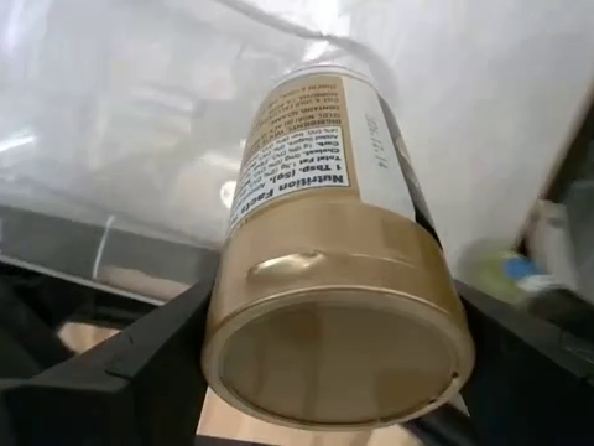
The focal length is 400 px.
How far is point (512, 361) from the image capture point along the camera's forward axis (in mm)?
76

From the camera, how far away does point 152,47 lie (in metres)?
0.267

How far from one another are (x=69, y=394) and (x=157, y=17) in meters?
0.271

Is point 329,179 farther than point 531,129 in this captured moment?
No

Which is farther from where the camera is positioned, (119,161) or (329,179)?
(119,161)

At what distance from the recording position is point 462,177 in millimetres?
327

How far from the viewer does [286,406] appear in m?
0.101

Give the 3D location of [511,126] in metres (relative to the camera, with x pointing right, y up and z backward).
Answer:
(0.170, 0.076, -0.317)

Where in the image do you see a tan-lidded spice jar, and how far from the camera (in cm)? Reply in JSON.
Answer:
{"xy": [327, 187], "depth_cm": 9.4}

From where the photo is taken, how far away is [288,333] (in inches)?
3.52

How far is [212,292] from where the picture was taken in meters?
0.098

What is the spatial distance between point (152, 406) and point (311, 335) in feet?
0.117

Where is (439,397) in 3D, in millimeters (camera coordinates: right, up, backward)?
(34, -42, -95)

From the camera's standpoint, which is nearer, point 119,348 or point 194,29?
point 119,348

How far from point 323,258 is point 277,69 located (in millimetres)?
232

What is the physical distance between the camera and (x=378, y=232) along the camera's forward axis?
85 mm

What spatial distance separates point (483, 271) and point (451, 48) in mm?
171

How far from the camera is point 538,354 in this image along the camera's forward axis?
6.9 cm
